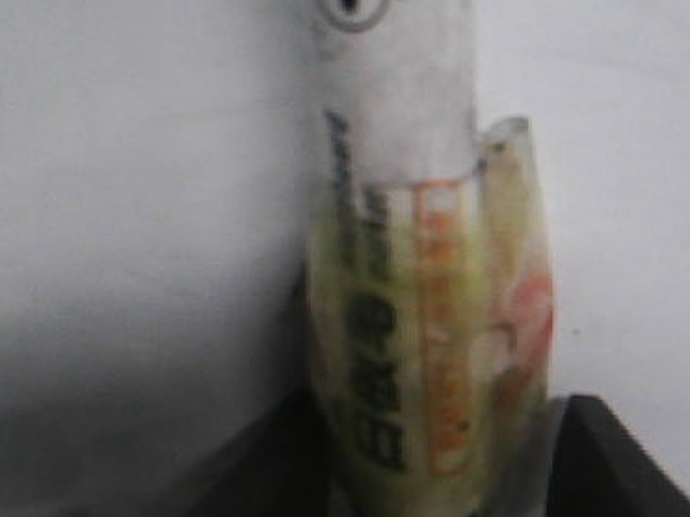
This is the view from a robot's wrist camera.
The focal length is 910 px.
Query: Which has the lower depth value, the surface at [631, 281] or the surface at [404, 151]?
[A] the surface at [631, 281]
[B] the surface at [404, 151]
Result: [B] the surface at [404, 151]
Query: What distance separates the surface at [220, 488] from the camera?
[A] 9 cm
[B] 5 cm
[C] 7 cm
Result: [A] 9 cm
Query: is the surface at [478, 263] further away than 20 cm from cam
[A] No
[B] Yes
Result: [A] No
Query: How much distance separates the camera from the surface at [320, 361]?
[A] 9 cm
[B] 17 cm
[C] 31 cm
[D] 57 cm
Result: [A] 9 cm
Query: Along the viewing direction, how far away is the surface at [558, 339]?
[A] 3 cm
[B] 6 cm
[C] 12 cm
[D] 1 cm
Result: [C] 12 cm
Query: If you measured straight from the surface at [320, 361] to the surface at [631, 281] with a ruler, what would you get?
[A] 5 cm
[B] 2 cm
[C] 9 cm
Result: [A] 5 cm
